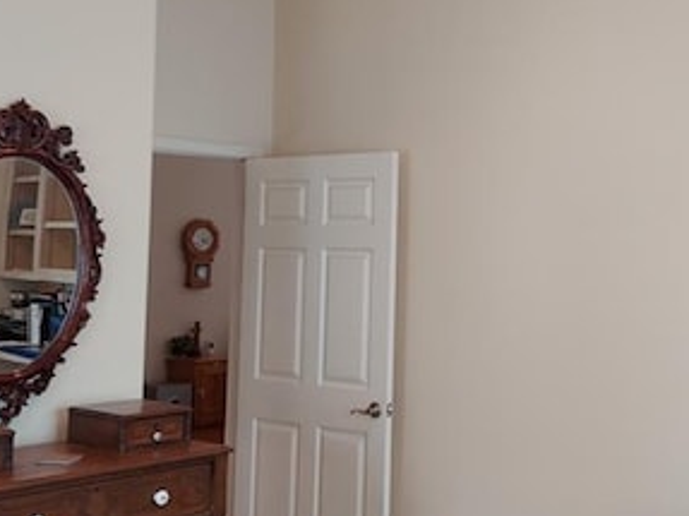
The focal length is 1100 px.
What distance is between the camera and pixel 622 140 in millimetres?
3981

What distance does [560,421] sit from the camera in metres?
4.19

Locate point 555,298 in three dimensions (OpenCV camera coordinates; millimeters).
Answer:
(812, 159, 4196)

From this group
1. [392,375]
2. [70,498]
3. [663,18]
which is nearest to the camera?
[70,498]

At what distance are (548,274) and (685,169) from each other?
2.32 feet

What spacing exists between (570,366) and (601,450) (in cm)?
33

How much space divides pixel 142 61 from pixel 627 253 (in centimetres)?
187

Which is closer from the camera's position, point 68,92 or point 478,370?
point 68,92

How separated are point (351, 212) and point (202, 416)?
4.19 meters

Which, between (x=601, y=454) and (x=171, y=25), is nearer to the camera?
(x=601, y=454)

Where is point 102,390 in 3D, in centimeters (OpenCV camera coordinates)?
(-80, 44, 391)

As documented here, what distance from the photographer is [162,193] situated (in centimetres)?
901

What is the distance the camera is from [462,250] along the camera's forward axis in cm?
454

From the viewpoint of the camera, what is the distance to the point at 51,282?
375cm

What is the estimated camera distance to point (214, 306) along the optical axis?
9166 mm

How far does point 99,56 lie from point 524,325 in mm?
1857

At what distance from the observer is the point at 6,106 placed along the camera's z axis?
3.65 metres

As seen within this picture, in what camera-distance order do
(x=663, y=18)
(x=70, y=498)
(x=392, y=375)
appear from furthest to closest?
(x=392, y=375) → (x=663, y=18) → (x=70, y=498)

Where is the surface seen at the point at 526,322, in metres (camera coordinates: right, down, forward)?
(0.71, 0.25, 4.29)

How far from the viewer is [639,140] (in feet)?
12.9

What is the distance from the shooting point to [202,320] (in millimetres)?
9092

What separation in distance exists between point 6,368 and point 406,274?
174 cm
